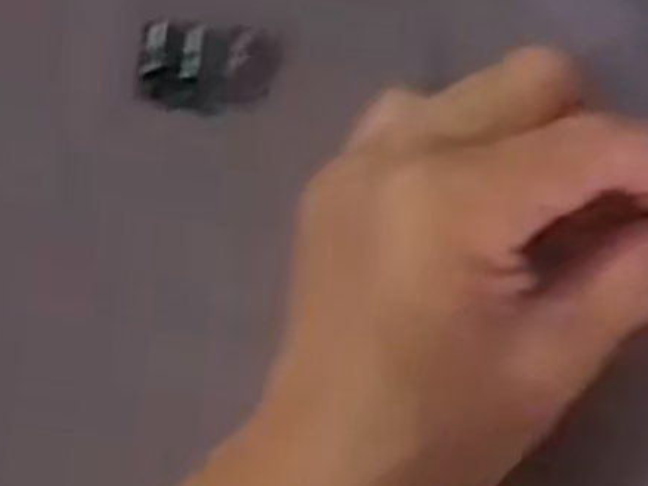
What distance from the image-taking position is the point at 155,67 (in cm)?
30.6

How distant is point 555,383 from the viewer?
24.4 cm

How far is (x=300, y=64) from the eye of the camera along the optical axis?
301 mm

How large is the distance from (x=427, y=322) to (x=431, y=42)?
0.097 metres

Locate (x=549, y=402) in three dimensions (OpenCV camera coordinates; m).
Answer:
(0.050, 0.035, 0.245)

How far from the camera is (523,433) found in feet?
0.809

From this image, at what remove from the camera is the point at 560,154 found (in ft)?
0.780

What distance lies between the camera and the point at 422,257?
0.227m

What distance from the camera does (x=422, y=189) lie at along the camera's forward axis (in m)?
0.228

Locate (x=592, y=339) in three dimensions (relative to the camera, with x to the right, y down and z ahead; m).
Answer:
(0.061, 0.022, 0.250)

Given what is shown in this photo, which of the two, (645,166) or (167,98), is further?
(167,98)

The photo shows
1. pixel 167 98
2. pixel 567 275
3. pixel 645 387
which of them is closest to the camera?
pixel 567 275

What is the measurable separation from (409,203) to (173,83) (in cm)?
10.4

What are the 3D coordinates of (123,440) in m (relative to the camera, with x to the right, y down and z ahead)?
(-0.058, 0.058, 0.324)

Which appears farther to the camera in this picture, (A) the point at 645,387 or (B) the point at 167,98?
(B) the point at 167,98

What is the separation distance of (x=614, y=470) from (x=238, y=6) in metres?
0.158

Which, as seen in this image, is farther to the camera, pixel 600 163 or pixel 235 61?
pixel 235 61

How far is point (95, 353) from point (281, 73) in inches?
3.79

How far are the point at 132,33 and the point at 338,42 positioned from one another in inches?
2.27

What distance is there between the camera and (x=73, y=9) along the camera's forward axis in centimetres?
31.2

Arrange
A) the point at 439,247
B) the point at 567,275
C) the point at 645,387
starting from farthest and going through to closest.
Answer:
the point at 645,387
the point at 567,275
the point at 439,247

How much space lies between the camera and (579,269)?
253mm

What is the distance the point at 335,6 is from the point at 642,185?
0.324 feet
